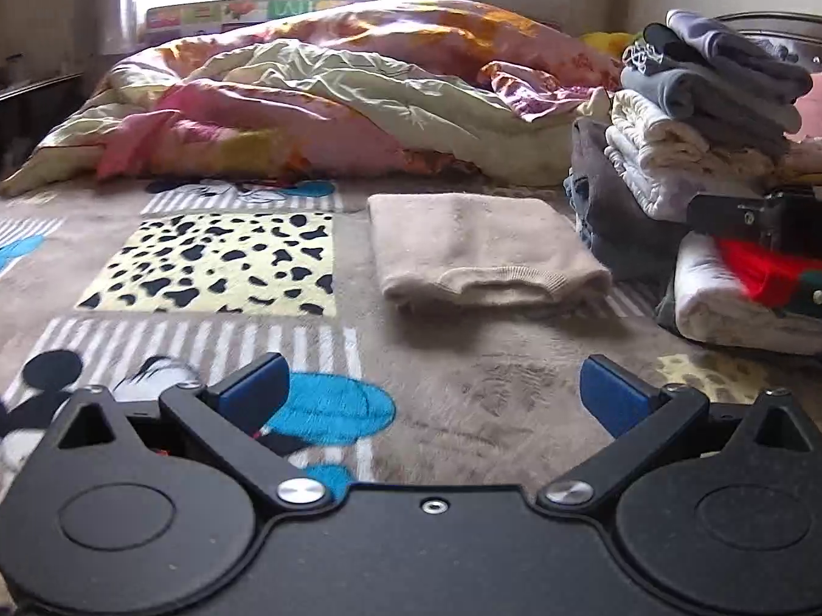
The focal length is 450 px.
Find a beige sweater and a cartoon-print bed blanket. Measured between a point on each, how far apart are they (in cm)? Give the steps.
Beige sweater: pixel (486, 250), depth ≈ 52.0 cm
Cartoon-print bed blanket: pixel (134, 288), depth ≈ 42.3 cm
Gap across the image ≈ 39.6 cm
Depth gap = 52.0 - 42.3 = 9.7 cm
Total distance = sqrt(gap across the image^2 + depth gap^2) = sqrt(39.6^2 + 9.7^2) = 40.8 cm
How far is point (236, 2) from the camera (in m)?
1.414
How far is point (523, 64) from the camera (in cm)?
95.3
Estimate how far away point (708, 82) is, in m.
0.431
